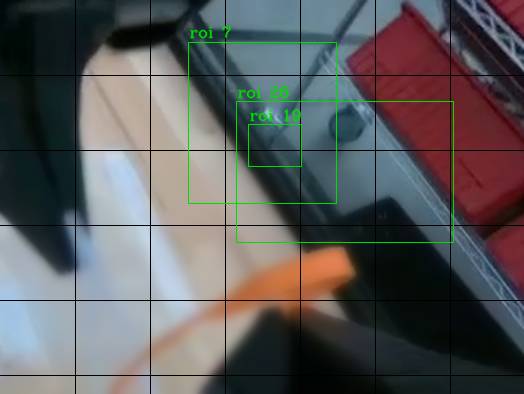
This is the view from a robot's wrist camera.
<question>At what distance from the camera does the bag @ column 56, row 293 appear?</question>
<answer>Estimated at 32.7cm.</answer>
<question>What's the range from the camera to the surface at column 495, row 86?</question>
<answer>Depth: 128.7cm.</answer>
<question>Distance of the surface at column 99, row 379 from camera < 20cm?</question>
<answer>nope</answer>
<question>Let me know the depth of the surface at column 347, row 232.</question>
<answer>Maybe 74.4cm.</answer>
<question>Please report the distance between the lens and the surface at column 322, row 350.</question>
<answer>Roughly 8.2cm.</answer>
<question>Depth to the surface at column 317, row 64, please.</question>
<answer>Around 151.1cm.</answer>
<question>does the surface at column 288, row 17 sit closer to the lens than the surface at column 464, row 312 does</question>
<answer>nope</answer>
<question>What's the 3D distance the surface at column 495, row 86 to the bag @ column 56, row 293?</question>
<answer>Close to 120.5cm.</answer>
